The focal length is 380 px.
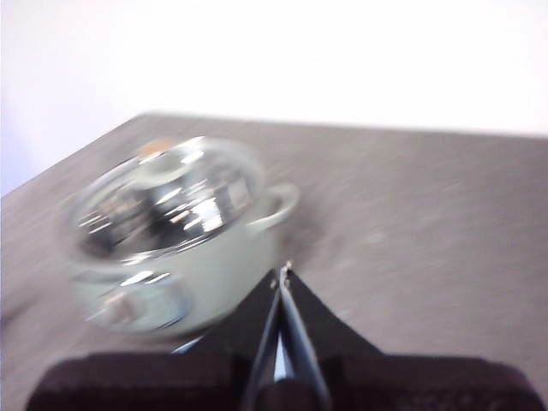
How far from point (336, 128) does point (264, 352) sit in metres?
0.757

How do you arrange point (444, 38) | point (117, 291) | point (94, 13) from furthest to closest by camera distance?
point (94, 13), point (444, 38), point (117, 291)

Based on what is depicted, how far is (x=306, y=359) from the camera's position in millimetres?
84

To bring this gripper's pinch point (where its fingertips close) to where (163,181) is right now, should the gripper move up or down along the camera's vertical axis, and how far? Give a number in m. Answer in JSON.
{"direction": "up", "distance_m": 0.055}

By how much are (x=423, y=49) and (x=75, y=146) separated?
41.48 inches

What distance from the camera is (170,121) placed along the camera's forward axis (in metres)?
1.003

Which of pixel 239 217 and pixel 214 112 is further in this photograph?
pixel 214 112

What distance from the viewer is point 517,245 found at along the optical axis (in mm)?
481

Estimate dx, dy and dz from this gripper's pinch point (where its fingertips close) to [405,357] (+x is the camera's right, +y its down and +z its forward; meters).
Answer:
(0.019, -0.003, -0.075)

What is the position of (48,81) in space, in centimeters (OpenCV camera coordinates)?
(-67.3, -35.5, 112.2)

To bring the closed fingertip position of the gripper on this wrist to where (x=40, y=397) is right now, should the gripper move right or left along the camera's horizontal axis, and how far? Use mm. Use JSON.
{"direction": "left", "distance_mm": 33}

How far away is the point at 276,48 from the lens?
0.799 m

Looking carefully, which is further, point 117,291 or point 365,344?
point 117,291

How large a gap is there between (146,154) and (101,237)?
0.400ft

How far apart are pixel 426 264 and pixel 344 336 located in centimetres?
43.3

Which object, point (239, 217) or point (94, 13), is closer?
point (239, 217)

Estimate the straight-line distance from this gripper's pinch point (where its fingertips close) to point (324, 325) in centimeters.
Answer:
4.4

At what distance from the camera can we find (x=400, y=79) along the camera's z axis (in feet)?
2.365

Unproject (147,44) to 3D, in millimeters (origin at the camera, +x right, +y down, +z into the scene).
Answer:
(-321, -384, 935)

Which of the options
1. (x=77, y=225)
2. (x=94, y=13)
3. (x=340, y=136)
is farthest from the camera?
(x=94, y=13)

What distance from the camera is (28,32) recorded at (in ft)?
3.433

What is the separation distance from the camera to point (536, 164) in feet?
1.975

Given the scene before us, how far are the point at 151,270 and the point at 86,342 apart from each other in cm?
17.9

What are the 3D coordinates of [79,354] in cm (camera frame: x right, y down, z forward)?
(-24.0, 17.8, 46.2)

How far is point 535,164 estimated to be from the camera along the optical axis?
0.602 meters

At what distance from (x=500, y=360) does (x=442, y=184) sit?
0.296 meters

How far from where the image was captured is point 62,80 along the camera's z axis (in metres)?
1.097
